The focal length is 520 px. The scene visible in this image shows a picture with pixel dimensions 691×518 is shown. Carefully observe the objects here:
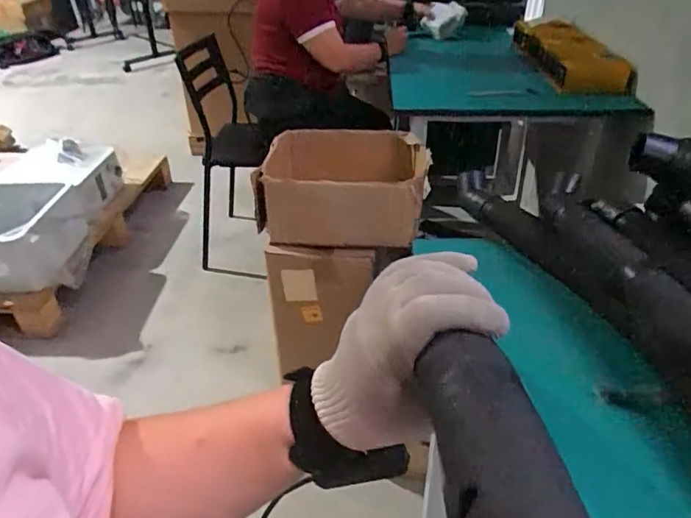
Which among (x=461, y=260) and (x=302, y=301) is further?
(x=302, y=301)

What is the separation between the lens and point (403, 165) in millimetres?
1371

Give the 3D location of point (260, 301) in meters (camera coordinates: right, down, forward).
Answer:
(-0.313, 0.157, 1.944)

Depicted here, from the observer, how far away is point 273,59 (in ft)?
6.09

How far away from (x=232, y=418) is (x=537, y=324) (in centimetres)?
42.2

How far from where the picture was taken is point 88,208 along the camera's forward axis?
2.06m

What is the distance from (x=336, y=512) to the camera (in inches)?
49.33

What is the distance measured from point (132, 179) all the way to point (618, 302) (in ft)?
7.35

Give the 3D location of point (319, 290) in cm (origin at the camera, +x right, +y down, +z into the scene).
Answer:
(-6.3, 7.6, 127.6)

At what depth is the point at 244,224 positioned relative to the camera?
7.779ft

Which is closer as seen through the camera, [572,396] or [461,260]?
[461,260]

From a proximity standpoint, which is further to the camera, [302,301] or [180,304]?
[180,304]

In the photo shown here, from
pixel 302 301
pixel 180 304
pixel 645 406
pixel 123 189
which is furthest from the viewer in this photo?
pixel 123 189

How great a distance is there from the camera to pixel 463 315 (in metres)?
0.29

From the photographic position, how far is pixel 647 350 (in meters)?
0.53

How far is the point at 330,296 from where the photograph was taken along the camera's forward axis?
1283 millimetres

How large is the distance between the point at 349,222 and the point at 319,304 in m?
0.22

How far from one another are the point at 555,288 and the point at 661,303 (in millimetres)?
135

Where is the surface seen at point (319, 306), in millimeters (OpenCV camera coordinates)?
(-64, 117, 1298)

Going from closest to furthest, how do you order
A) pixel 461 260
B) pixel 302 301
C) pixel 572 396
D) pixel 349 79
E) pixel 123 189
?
pixel 461 260 → pixel 572 396 → pixel 302 301 → pixel 349 79 → pixel 123 189

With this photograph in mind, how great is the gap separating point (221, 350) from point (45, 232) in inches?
28.87

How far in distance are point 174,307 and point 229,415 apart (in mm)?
1760

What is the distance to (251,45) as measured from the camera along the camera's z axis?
74.64 inches
